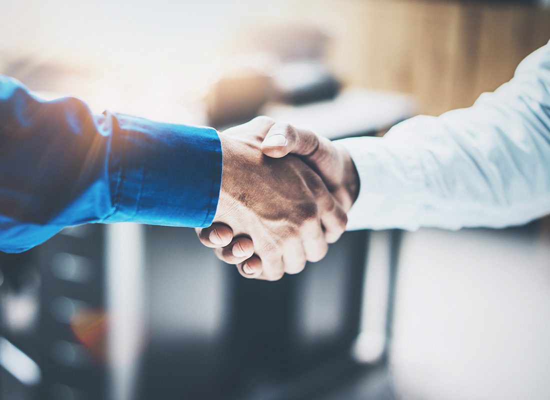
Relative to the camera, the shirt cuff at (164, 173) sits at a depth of 62 cm.
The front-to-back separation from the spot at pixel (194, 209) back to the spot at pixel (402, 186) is 11 cm.
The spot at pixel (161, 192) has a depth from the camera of 62 cm.
